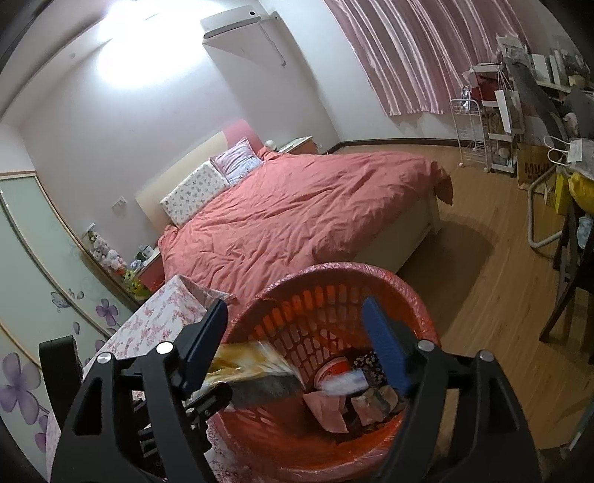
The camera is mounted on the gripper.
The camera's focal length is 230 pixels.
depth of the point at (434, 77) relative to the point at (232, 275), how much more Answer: About 42.2 centimetres.
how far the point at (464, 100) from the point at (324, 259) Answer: My estimate is 149.8 centimetres.
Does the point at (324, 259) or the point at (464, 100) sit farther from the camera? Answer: The point at (464, 100) lies farther out.
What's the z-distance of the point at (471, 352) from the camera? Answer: Looks like 59.5 centimetres.
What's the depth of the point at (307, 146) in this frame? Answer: About 236.4 centimetres.
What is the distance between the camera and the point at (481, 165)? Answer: Close to 127.5 centimetres.
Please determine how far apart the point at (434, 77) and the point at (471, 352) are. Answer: roughly 197.1 centimetres
